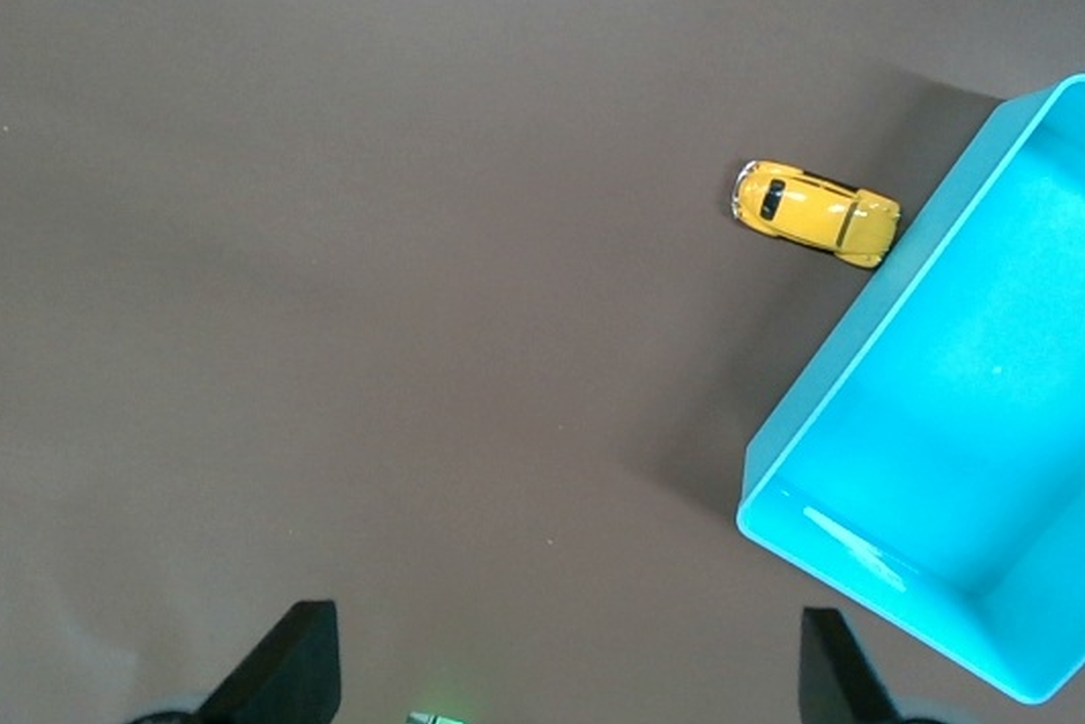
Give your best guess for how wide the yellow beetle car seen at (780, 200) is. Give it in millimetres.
41 millimetres

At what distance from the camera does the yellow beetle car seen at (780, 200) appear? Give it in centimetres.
50.6 centimetres

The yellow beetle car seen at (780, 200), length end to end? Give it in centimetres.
10.8 centimetres

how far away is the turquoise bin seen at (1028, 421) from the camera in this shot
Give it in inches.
22.1 inches

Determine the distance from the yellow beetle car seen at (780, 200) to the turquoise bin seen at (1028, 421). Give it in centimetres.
24.5 centimetres

